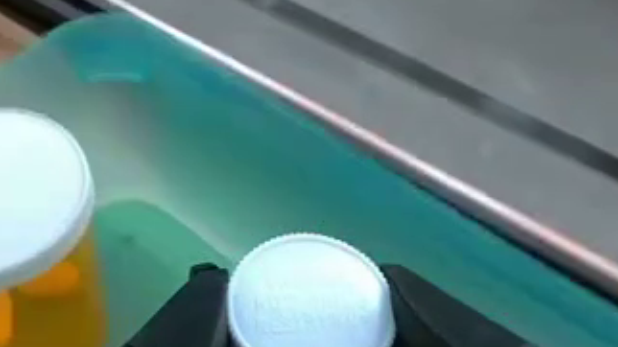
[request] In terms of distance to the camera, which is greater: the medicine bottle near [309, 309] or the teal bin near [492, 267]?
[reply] the teal bin
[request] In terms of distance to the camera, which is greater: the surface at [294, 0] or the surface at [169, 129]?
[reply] the surface at [294, 0]
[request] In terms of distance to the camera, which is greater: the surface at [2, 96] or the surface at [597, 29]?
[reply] the surface at [597, 29]
